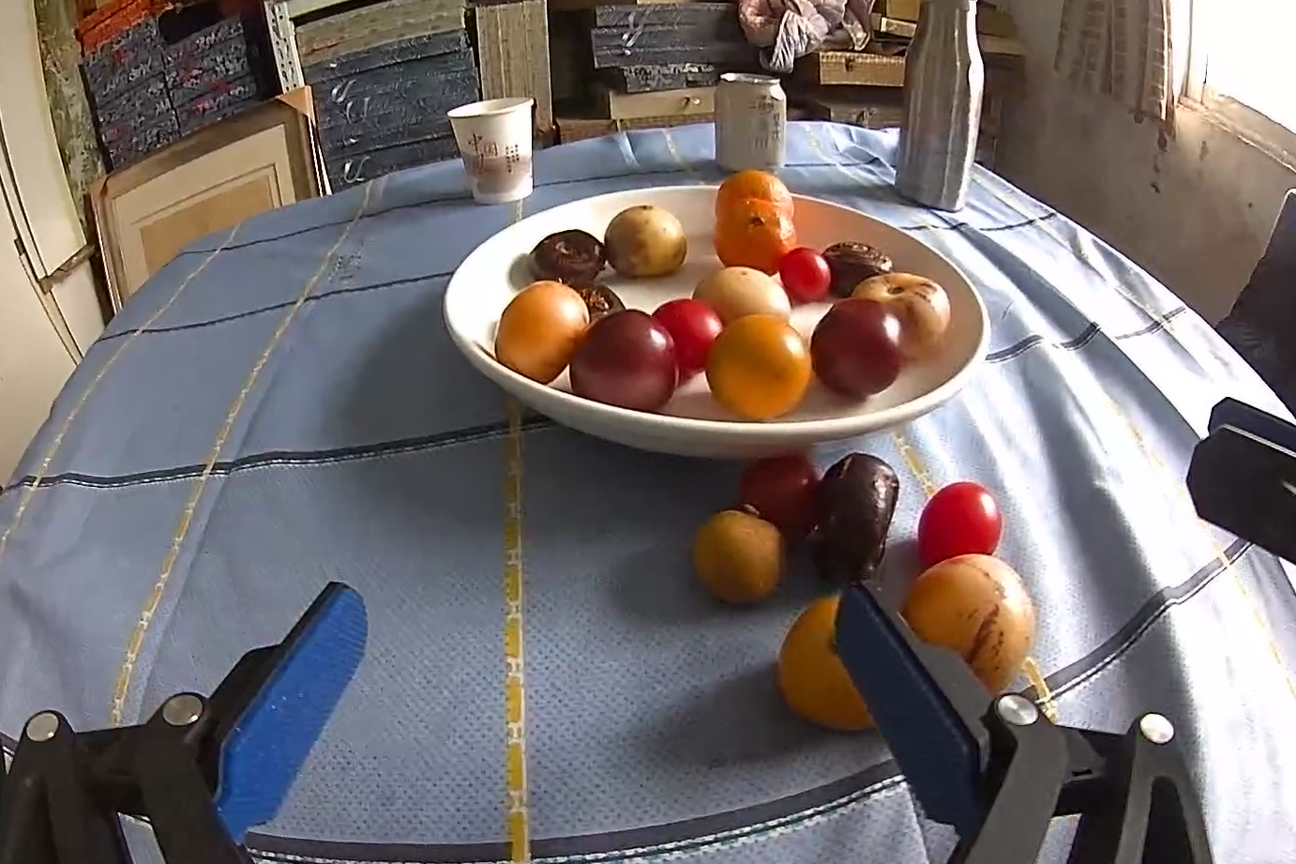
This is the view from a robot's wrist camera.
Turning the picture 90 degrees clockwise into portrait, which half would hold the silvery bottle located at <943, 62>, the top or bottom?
Bottom.
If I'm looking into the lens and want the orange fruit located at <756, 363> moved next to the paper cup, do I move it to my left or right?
Right.
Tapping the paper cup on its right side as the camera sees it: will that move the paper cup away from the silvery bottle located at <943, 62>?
Yes.
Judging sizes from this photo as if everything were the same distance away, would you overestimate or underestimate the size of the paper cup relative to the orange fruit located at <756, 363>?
Underestimate.
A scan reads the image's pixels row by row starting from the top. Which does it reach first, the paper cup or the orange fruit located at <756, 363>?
The paper cup.
